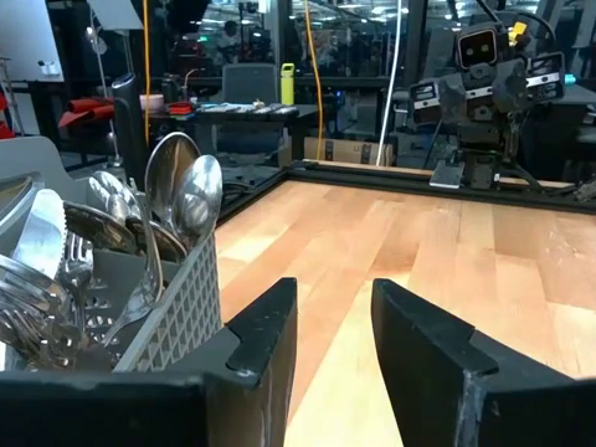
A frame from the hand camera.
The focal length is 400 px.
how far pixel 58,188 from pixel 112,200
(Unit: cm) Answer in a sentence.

The distance is about 3.3 cm.

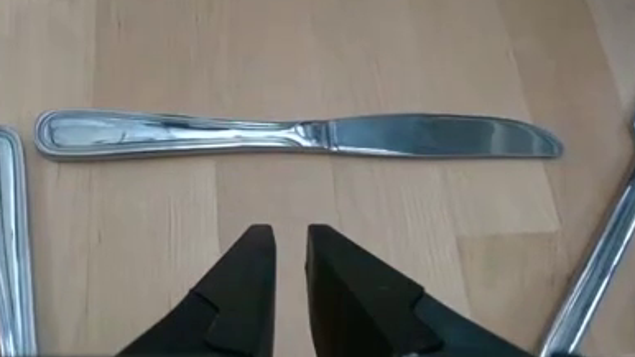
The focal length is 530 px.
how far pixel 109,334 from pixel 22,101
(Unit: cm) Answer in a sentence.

The distance is about 9.5 cm.

